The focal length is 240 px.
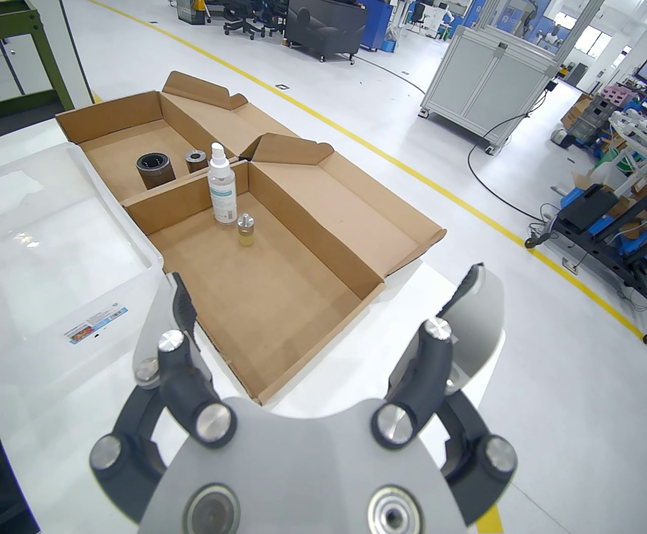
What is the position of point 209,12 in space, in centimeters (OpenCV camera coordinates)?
(-158.7, -372.9, 338.8)

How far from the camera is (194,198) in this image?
41.1 centimetres

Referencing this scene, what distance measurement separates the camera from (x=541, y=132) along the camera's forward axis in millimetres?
3298

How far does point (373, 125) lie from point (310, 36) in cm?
197.3

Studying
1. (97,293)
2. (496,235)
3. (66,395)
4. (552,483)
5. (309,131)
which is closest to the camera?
(66,395)

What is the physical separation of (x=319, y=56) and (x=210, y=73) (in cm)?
185.6

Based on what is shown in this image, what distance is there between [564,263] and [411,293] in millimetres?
1978

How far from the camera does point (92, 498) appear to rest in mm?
214

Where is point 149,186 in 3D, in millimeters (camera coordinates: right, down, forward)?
(-282, -122, 404)

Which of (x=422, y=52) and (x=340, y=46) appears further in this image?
(x=422, y=52)

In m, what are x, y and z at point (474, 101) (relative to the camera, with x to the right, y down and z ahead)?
(1.593, -1.550, 2.248)

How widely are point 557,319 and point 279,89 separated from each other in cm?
284.0

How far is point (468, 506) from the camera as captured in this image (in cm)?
5.2

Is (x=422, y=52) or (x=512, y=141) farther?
(x=422, y=52)

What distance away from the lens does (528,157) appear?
2.594 meters

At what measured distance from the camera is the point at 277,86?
2328 mm

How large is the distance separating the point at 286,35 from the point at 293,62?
79.1 cm

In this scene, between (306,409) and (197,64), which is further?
(197,64)

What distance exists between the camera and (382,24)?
377.2 cm

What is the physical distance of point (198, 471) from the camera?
0.160 ft

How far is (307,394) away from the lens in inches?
12.07

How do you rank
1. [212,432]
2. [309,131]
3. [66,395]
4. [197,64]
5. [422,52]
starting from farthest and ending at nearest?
[422,52]
[197,64]
[309,131]
[66,395]
[212,432]

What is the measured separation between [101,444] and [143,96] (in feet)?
2.305
